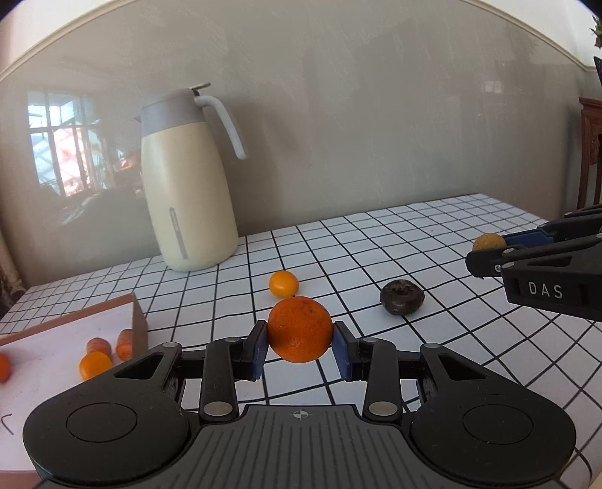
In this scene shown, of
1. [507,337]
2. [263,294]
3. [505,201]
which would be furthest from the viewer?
[505,201]

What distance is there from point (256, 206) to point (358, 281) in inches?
11.30

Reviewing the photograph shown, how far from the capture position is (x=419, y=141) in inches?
21.50

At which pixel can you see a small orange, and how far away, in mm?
[283, 283], 310 mm

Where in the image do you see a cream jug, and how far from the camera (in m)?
(188, 187), 0.364 m

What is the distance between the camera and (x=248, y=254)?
44.5cm

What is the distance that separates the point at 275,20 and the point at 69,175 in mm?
520

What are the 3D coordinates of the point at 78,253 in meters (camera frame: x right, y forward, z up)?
(-0.499, 0.488, 0.014)

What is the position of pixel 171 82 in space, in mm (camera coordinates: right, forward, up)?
(-239, 407, 328)

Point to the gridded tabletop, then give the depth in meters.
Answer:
(453,335), 0.226 meters

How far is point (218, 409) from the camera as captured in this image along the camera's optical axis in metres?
0.061

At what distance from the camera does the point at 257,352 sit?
108 millimetres

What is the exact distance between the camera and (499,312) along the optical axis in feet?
0.775

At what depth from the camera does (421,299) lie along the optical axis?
25.7 centimetres

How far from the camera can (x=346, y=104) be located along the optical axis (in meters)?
0.489

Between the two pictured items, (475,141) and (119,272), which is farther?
(475,141)

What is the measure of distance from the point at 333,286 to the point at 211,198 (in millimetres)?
215

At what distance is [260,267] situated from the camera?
40.0cm

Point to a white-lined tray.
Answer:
[56, 349]

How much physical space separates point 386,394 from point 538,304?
0.089 meters
